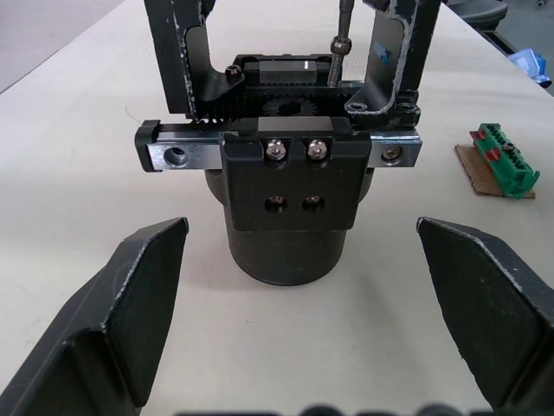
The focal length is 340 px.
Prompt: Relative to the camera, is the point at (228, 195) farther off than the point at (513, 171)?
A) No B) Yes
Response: A

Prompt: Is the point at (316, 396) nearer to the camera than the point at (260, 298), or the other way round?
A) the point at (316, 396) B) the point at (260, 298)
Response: A

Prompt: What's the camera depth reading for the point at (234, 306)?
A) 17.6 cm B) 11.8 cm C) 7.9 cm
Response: B

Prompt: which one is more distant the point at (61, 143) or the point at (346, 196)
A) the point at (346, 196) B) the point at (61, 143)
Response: B

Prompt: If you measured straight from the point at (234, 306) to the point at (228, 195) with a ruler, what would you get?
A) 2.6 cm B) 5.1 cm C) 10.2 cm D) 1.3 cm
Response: B

